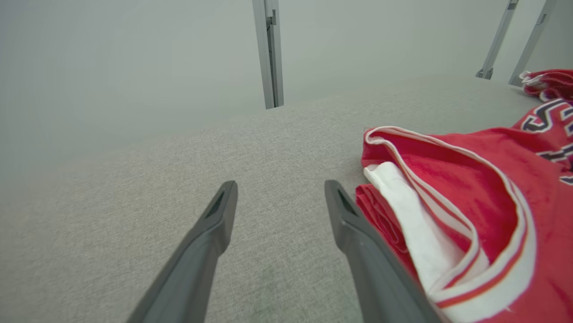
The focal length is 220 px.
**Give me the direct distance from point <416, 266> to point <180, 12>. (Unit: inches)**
Taking depth into account, point <416, 266> and point <180, 12> are 22.8 inches apart.

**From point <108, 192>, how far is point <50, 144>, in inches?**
Going straight from point <108, 192> to point <50, 144> covers 17.5 inches.

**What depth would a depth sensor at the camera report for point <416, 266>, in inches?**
The distance from the camera to point <416, 266> is 5.1 inches.

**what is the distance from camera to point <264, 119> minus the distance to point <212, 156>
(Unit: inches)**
The difference in camera distance, point <264, 119> minus point <212, 156>, is 3.3 inches.

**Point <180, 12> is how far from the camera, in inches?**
Point <180, 12> has a depth from the camera of 18.0 inches.

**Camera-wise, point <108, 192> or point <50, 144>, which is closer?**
From the camera's viewpoint, the closer of point <108, 192> and point <50, 144> is point <108, 192>.

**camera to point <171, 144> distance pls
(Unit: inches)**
The range from the camera to point <171, 144> is 11.9 inches.

